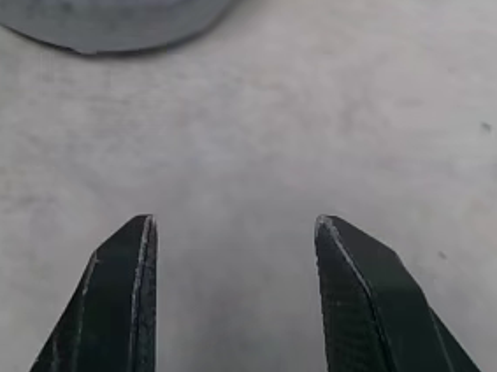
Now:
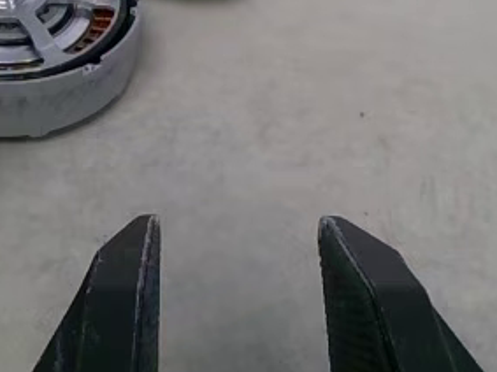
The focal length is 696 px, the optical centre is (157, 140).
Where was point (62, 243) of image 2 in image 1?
[55, 179]
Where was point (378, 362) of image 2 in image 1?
on the gripper
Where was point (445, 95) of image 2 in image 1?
out of view
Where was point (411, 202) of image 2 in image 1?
out of view
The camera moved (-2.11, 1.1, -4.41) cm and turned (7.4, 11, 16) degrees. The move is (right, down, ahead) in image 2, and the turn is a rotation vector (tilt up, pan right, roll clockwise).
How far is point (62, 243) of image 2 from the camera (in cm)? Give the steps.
In image 1: (55, 179)
Lens distortion: small
Corrected for the turn = (55, 179) rotated by (-7.4, -11, -16) degrees = (-60, 321)
Shift in x = -60 - 62 = -122 px
Pixels from centre = -60 - 157 = -217 px
Depth = (focal length * move right - pixels from centre * move ahead) / shift = (696 * (-2.11) - (-217) * (-4.41)) / (-122) = (-1468.56 - 956.97) / (-122) = -2425.53 / (-122) = 19.9 cm
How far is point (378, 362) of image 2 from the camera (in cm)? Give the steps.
In image 1: it moves with the camera, so can't triangulate
Depth: about 7.4 cm
